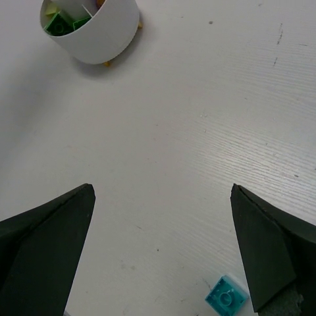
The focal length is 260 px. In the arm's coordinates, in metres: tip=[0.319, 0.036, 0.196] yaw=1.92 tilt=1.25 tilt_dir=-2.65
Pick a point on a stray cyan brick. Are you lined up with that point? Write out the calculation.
Stray cyan brick: pixel (227, 297)
Spot straight below the gripper: (227, 221)
Gap right in the image ≈ -0.001 m
Gap up in the image ≈ -0.081 m
Image right, in the arm's axes = (cos(yaw), sin(yaw)) = (cos(1.92), sin(1.92)) = (-0.342, 0.940)
Image up, in the arm's axes = (-sin(yaw), cos(yaw)) = (-0.940, -0.342)
Move = gap right × image right + gap up × image up = -0.001 × (-0.342, 0.940) + (-0.081) × (-0.940, -0.342) = (0.076, 0.027) m
New position = tip + move = (0.319, 0.036) + (0.076, 0.027) = (0.395, 0.063) m
Distance to move = √(0.076² + 0.027²) = 0.081 m
Lined up (within 0.02 m)? 0.081 ≥ 0.02, so no
